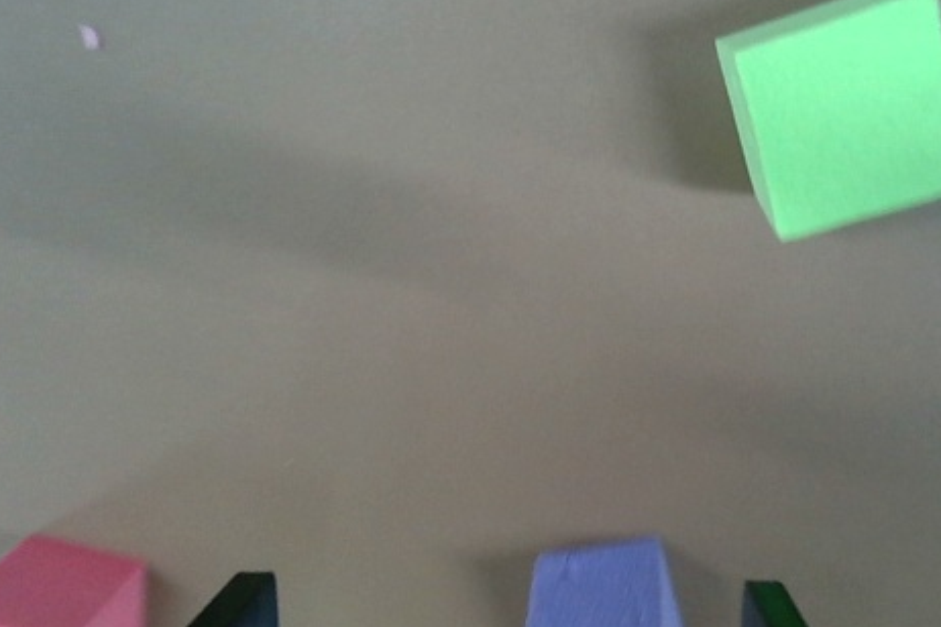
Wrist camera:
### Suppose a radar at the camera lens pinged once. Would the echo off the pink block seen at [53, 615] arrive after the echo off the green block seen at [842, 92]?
yes

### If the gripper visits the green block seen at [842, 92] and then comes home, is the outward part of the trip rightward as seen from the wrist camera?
yes

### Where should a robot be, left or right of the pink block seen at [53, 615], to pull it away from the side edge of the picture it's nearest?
right

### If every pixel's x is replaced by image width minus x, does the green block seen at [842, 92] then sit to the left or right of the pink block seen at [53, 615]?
left

